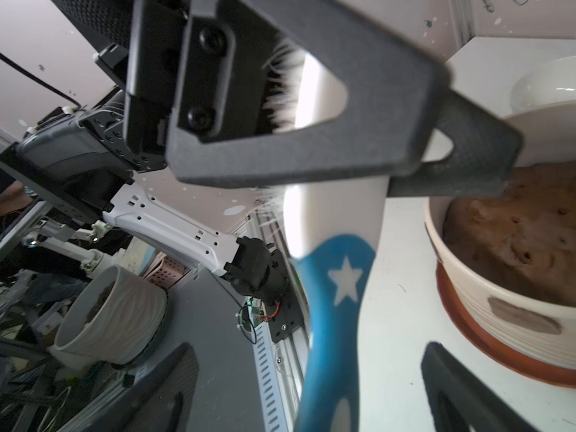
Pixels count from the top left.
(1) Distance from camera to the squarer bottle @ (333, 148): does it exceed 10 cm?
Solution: Not in frame
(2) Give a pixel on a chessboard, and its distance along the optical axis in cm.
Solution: Not visible
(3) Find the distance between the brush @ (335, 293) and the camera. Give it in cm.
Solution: 7.1 cm
